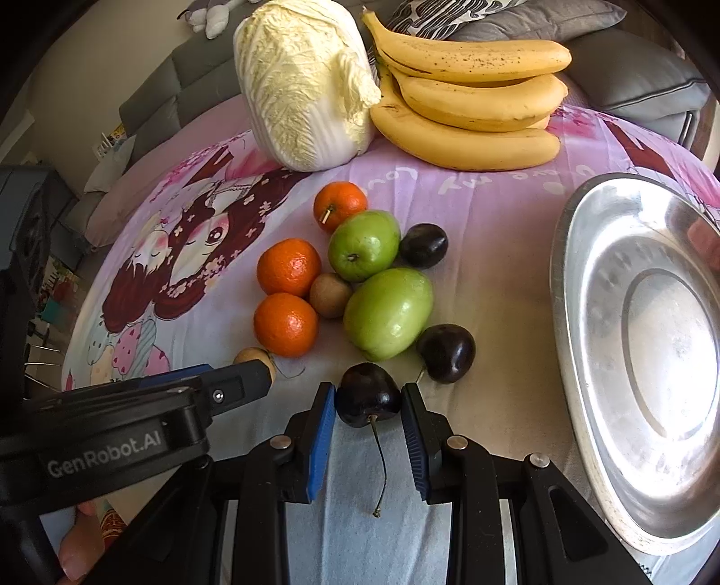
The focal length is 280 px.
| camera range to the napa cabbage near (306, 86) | 5.4 in |
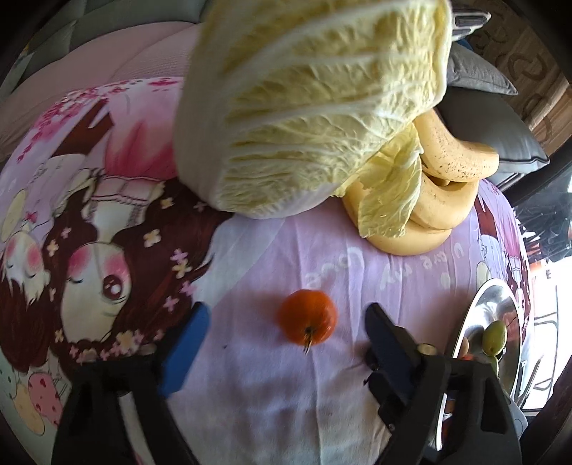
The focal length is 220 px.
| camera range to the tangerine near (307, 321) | 4.7 in |
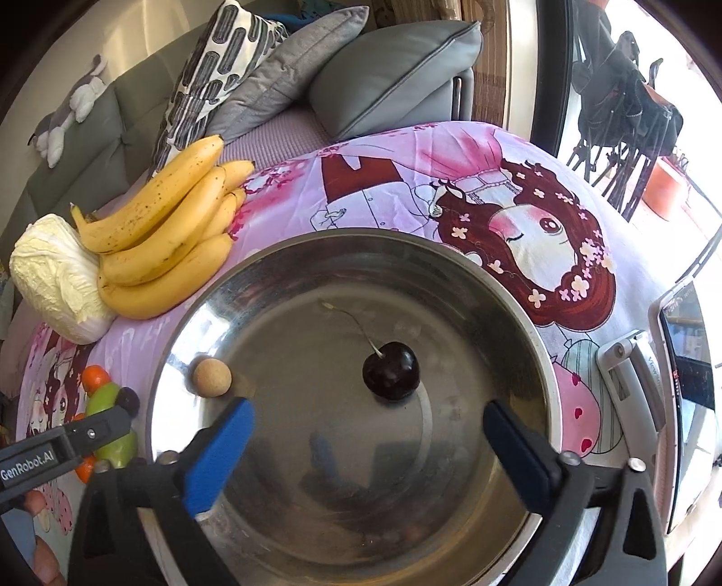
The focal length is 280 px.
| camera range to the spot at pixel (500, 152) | 10.1 in |
